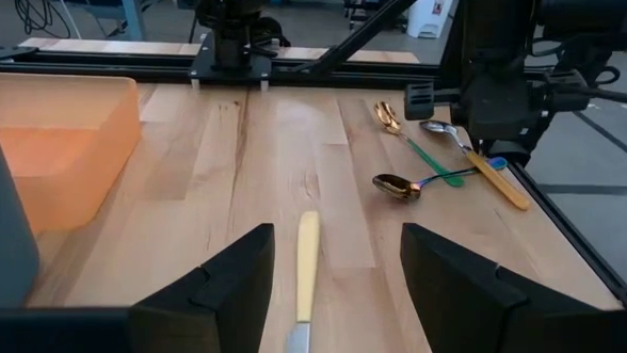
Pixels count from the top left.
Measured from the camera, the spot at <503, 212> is 36.4 cm away.
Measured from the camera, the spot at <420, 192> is 37.9 cm away.
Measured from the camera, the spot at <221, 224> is 32.2 cm away.
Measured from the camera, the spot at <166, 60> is 56.1 cm away.
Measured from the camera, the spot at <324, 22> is 333.5 cm away.
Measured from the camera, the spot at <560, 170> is 174.6 cm away.
